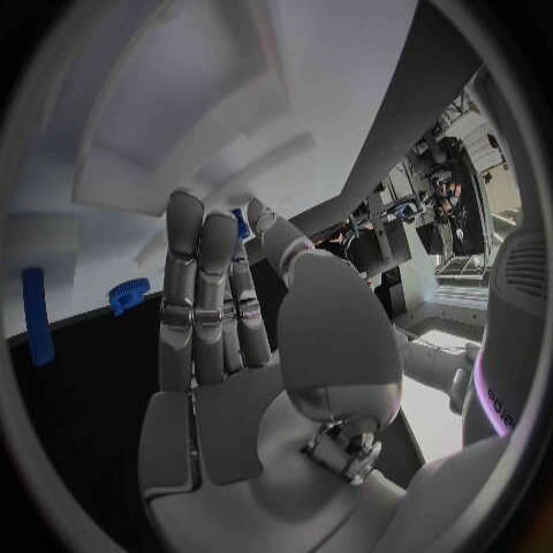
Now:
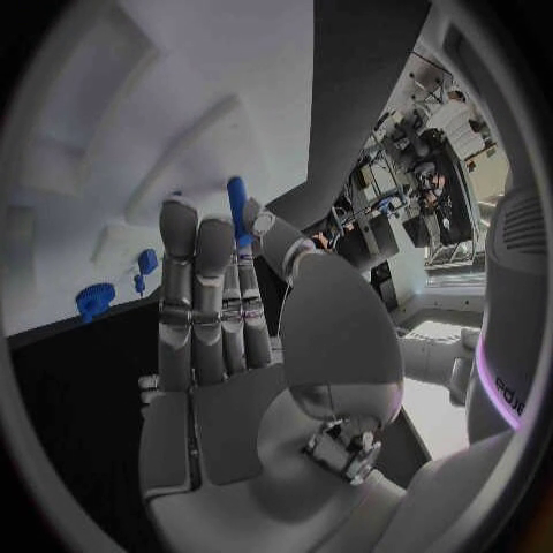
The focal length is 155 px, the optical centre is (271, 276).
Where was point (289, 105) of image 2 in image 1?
[350, 141]
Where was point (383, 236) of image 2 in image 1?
[396, 241]
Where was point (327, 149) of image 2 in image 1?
[365, 170]
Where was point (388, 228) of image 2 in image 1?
[402, 233]
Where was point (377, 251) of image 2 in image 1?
[390, 255]
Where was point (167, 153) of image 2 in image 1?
[241, 170]
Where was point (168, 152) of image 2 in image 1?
[242, 169]
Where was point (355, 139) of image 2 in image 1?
[389, 163]
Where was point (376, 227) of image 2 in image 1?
[390, 231]
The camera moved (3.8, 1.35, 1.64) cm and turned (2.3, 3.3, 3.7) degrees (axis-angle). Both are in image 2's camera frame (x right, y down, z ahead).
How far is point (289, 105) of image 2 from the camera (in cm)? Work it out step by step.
In image 1: (350, 141)
Lens distortion: too large to triangulate
Depth by eye ≈ 8.5 cm
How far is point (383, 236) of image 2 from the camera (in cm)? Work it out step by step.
In image 1: (396, 241)
Lens distortion: too large to triangulate
Depth by eye ≈ 105.9 cm
